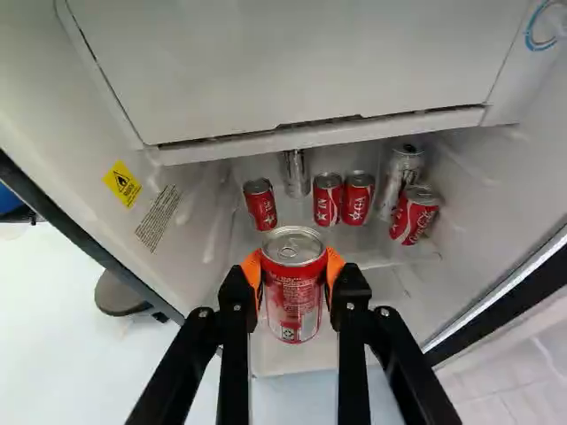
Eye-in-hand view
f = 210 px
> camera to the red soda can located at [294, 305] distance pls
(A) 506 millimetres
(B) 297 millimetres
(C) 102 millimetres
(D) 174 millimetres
(D) 174 millimetres
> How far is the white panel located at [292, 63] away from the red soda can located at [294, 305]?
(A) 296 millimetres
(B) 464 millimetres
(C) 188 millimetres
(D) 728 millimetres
(C) 188 millimetres
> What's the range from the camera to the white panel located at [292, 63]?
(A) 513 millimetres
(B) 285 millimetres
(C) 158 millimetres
(C) 158 millimetres
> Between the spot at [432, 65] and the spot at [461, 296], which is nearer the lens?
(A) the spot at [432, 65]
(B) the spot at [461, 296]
(A) the spot at [432, 65]
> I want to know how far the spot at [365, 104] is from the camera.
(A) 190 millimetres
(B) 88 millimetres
(A) 190 millimetres
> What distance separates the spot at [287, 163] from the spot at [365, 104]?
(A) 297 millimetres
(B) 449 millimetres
(A) 297 millimetres
